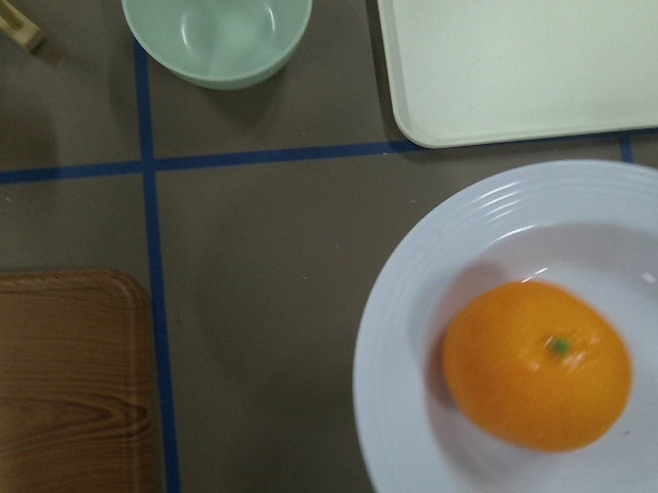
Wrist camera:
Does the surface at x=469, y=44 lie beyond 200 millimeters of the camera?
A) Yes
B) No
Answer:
A)
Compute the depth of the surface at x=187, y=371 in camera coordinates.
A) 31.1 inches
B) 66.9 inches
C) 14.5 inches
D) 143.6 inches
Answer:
C)
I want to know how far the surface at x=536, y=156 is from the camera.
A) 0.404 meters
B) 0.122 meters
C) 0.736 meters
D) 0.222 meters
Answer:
A)
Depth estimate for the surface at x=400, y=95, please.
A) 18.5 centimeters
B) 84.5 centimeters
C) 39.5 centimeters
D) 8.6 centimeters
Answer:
C)
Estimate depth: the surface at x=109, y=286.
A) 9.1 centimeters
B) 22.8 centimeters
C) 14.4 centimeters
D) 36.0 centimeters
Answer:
D)
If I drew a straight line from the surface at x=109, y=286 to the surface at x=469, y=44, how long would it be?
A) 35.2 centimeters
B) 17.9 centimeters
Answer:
A)
